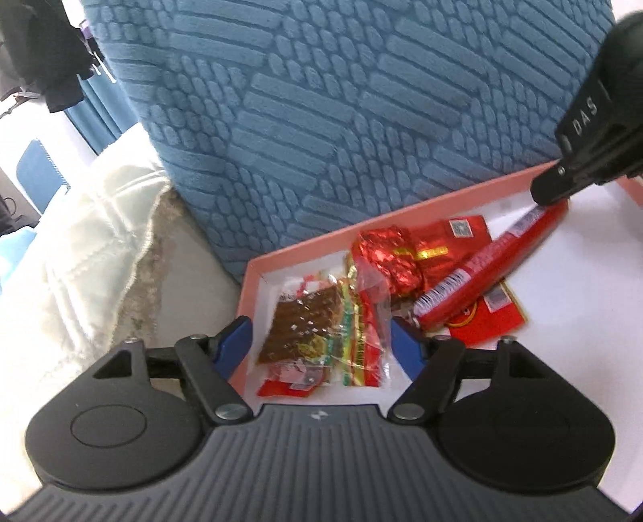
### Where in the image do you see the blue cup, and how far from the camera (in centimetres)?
not found

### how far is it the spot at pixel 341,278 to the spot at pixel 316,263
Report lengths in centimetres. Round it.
3

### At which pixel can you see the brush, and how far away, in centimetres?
not in view

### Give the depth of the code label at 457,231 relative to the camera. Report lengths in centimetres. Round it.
19

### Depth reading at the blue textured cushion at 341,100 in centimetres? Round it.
16

